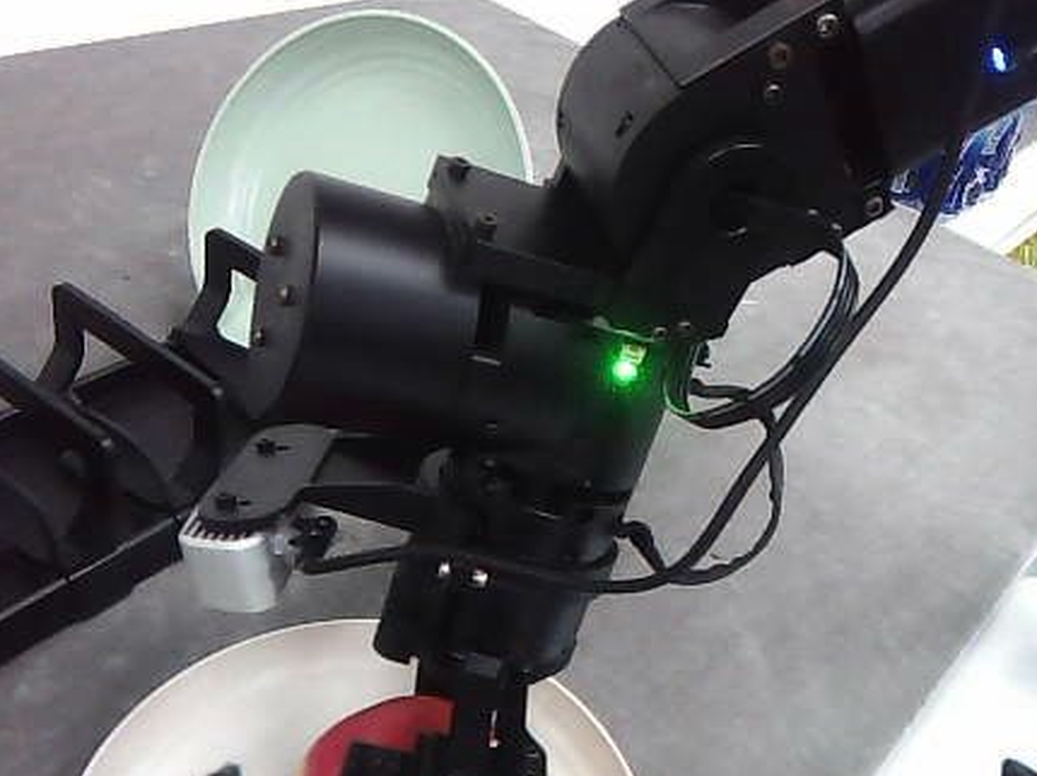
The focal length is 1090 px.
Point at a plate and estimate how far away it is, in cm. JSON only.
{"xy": [365, 95], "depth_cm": 58.2}
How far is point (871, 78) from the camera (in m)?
0.240
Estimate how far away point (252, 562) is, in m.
0.289
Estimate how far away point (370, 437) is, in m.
0.307
